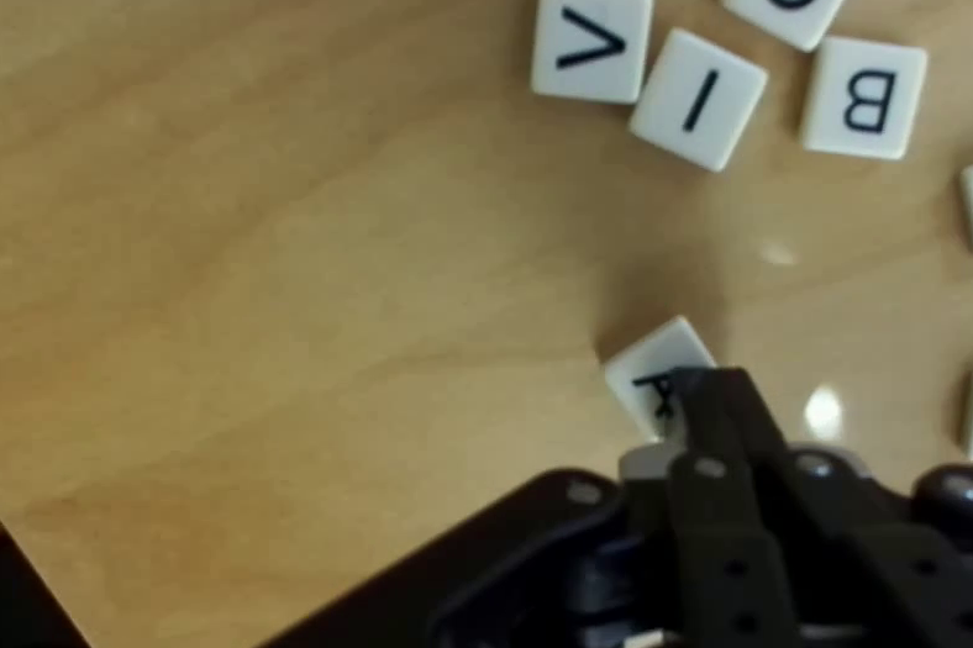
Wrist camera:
[INFO] the small white tile at (708, 82) observed depth (m): 0.152
[INFO] the small white tile at (708, 82)_width (m): 0.018
